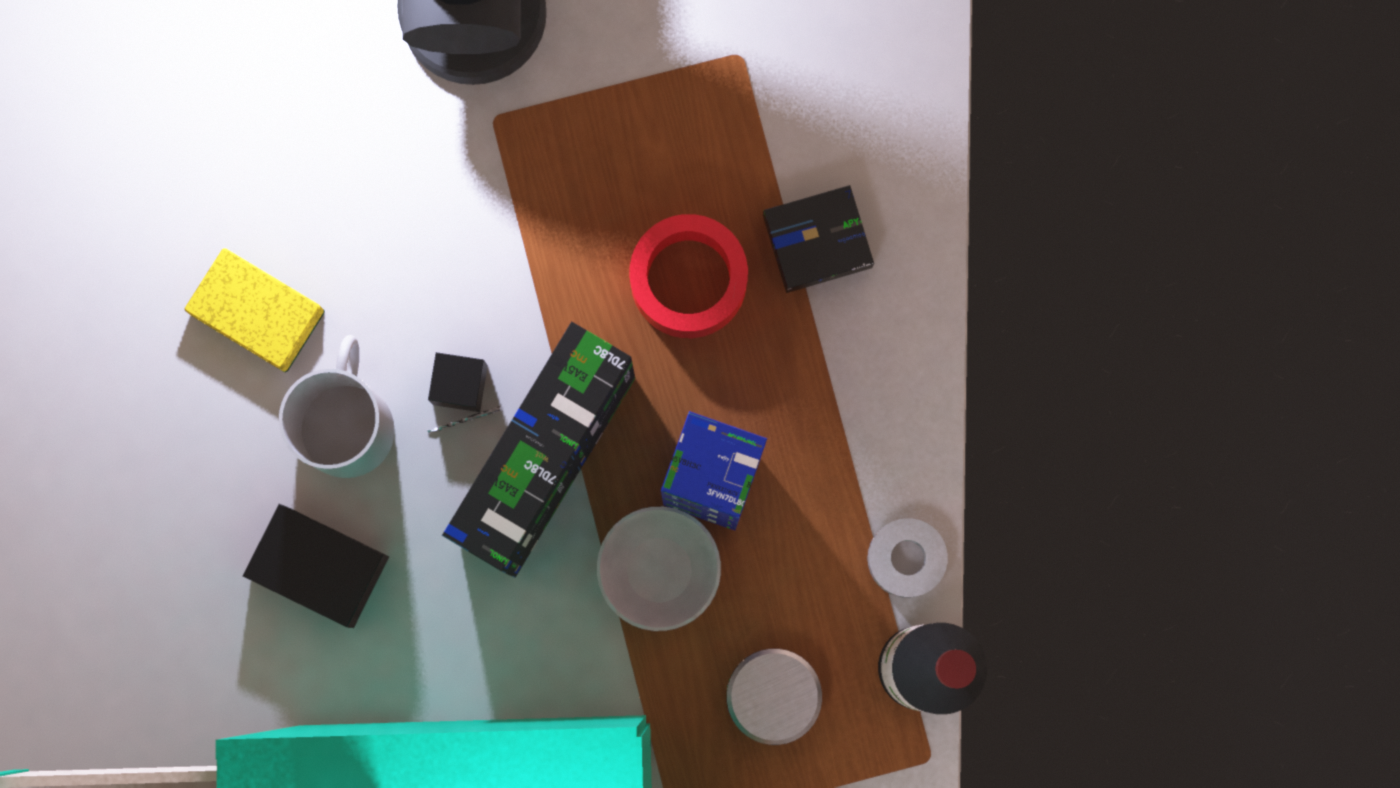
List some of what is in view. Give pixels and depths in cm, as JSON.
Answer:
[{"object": "bottle", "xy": [933, 668], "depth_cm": 188.0}, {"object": "sponge", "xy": [254, 309], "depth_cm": 214.9}]

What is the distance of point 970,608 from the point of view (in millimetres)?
2828

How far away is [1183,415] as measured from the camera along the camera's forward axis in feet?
9.367

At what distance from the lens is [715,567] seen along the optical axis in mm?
2119

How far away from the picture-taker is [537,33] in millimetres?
2178

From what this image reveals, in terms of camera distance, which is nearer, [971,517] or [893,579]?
[893,579]

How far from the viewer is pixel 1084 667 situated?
9.254ft

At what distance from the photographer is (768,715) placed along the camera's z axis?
2104 mm

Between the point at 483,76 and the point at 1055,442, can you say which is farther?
the point at 1055,442

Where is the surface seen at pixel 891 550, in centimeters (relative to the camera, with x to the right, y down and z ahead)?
(17.3, 14.1, 213.7)

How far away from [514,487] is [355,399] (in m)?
0.241

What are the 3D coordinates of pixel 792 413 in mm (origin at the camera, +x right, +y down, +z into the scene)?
(85, 18, 2170)

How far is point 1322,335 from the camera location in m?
2.867

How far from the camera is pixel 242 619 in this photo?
2148mm

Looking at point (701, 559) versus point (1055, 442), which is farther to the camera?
point (1055, 442)

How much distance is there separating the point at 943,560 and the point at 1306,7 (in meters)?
1.127

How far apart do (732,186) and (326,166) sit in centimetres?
37.7

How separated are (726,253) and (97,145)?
595mm
